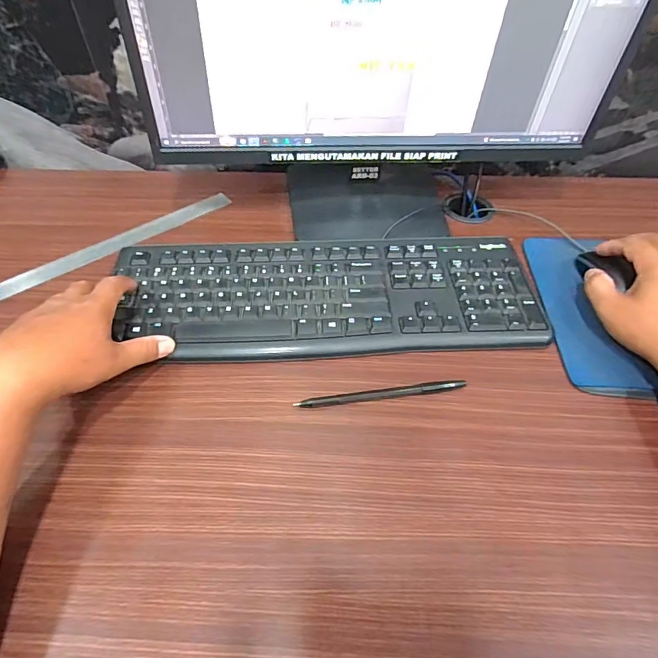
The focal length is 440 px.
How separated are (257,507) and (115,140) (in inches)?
21.75

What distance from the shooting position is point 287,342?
1.368ft

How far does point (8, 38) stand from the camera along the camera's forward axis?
0.509m

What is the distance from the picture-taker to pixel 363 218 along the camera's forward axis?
1.792 ft

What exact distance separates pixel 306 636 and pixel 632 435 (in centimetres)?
29.9

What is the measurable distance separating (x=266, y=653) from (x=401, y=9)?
0.520 meters

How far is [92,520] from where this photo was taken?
31.9 centimetres

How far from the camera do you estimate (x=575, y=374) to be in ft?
1.364

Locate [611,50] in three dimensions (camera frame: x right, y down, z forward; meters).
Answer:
(0.280, -0.277, 0.443)

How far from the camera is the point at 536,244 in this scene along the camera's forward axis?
0.530 meters

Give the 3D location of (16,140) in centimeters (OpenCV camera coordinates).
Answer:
(-45.5, -27.4, 60.9)

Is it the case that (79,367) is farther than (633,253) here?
No

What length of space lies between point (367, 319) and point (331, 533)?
7.53 inches

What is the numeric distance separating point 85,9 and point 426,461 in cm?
61.0

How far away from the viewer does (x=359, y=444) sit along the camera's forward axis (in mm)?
363

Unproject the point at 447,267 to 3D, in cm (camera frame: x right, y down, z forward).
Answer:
(12.5, -6.7, 47.6)

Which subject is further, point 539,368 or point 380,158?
point 380,158

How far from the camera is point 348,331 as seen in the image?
1.384ft

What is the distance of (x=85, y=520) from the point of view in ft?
1.047

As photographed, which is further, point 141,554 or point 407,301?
point 407,301

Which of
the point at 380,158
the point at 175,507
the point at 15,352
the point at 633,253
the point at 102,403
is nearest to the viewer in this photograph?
the point at 15,352

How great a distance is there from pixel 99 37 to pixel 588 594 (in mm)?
722

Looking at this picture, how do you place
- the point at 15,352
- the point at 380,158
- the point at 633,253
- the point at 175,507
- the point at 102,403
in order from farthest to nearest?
the point at 380,158 > the point at 633,253 > the point at 102,403 > the point at 175,507 > the point at 15,352
